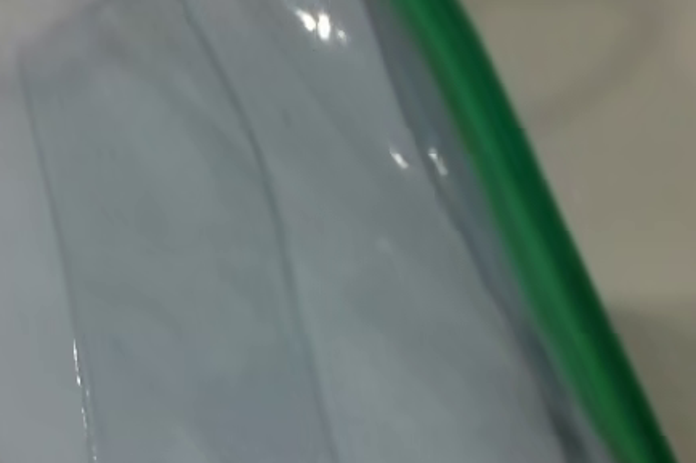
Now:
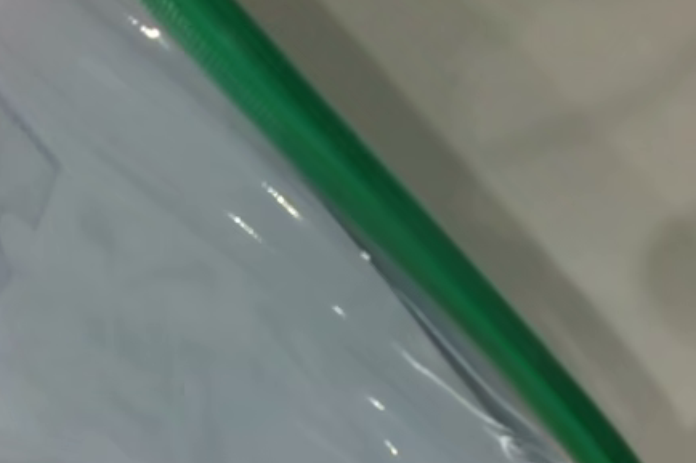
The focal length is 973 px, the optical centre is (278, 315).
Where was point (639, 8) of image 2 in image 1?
out of view
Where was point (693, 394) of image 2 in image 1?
out of view
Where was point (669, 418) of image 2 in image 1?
out of view
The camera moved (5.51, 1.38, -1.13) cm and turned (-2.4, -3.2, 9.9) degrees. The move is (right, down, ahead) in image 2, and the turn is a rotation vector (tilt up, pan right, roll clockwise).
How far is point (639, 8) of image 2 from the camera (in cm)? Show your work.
Match in image 1: out of view, so can't triangulate
Depth ≈ 18.2 cm
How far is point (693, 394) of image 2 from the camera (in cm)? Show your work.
Match in image 1: out of view, so can't triangulate
Depth ≈ 18.2 cm
